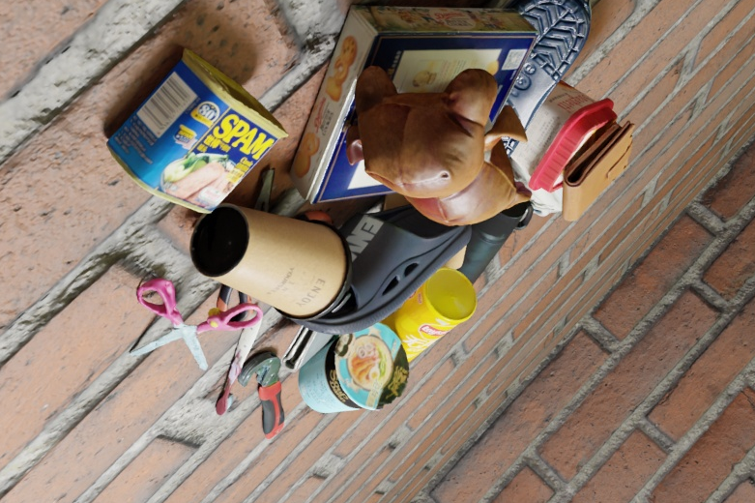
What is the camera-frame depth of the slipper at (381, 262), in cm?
90.8
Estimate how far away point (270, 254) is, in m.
0.711
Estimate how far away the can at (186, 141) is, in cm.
60.3
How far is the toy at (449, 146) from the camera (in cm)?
72.4
